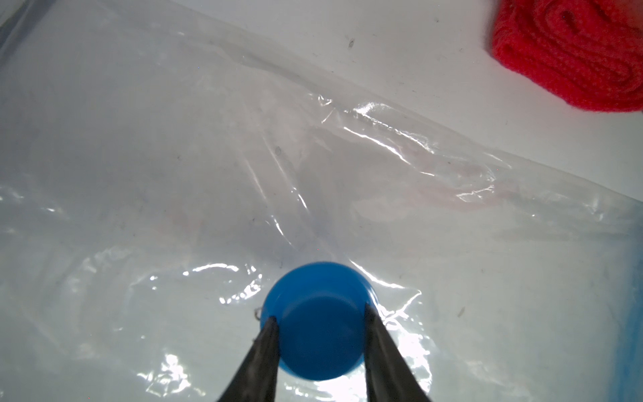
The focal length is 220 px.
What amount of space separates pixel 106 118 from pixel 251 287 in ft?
0.456

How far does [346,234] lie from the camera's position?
0.512 ft

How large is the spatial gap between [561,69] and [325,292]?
0.234m

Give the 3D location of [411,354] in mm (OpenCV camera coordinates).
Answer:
(62, 102, 155)

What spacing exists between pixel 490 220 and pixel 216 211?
0.641 feet

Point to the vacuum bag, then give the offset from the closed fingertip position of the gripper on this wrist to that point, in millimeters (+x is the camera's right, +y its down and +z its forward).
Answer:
(173, 173), offset (-96, -64, 52)

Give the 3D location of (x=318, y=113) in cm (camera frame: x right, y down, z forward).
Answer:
(-0.1, -5.5, 16.0)

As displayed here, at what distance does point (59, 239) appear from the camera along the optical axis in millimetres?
138

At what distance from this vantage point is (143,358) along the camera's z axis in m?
0.139

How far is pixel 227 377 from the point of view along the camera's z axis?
0.469 feet

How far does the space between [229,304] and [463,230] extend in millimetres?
169

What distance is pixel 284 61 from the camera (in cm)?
16.0

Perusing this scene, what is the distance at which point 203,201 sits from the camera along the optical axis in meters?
0.148

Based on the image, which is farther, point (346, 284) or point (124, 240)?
point (124, 240)

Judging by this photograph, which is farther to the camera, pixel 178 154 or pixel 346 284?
pixel 178 154

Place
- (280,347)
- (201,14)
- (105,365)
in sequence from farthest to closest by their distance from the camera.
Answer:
(201,14), (105,365), (280,347)

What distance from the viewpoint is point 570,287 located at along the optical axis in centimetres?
17.0

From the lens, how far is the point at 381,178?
0.529ft
